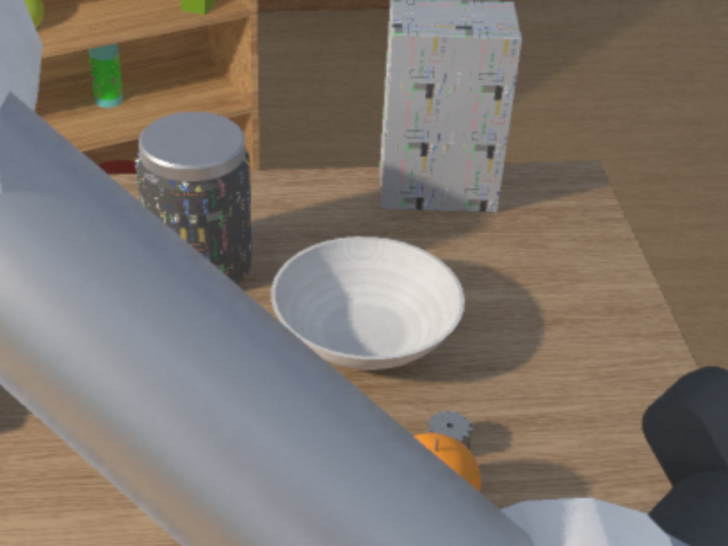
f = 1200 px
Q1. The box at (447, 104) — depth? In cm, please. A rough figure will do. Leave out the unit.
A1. 101

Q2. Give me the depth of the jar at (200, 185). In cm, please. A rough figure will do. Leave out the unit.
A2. 90

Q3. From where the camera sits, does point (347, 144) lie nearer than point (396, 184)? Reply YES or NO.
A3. NO

